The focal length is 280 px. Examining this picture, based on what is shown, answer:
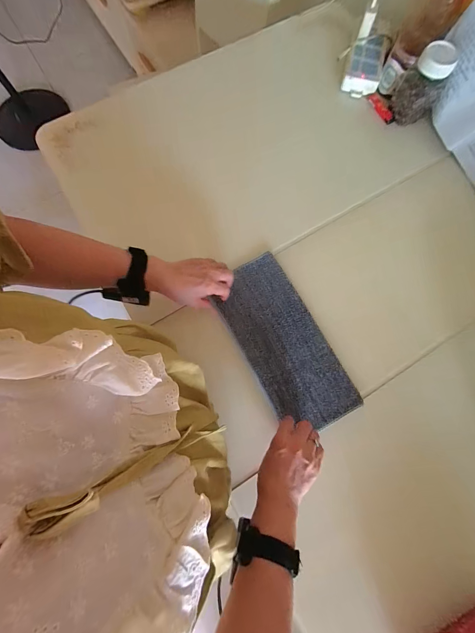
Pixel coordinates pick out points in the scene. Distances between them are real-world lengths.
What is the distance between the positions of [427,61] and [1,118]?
6.445 feet

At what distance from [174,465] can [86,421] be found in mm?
81

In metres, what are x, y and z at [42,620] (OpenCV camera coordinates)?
(-0.086, 0.133, 0.121)

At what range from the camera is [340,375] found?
474 millimetres

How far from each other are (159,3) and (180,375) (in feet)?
5.553

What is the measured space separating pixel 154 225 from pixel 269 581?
73.0 cm

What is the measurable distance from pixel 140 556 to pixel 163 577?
0.73 inches

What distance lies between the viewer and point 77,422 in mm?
177

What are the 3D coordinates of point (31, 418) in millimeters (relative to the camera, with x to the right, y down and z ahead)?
(-116, 58, 156)

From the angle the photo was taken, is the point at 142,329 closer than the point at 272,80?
Yes

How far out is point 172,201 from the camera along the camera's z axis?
702 mm

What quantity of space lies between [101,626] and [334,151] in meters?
0.933

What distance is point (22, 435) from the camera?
5.84 inches

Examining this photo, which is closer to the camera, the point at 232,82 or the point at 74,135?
the point at 74,135

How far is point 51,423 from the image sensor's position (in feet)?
0.538

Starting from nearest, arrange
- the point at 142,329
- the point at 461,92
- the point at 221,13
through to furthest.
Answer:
the point at 142,329 < the point at 461,92 < the point at 221,13

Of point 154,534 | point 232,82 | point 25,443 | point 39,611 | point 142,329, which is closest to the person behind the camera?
point 39,611

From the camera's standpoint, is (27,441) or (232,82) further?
(232,82)

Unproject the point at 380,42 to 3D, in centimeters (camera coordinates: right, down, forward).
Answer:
(30.4, -58.4, 58.9)

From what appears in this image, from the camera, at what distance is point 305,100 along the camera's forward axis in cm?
70.3

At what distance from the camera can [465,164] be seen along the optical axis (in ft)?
1.857

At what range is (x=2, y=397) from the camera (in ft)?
0.486

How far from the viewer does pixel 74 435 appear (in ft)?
0.569
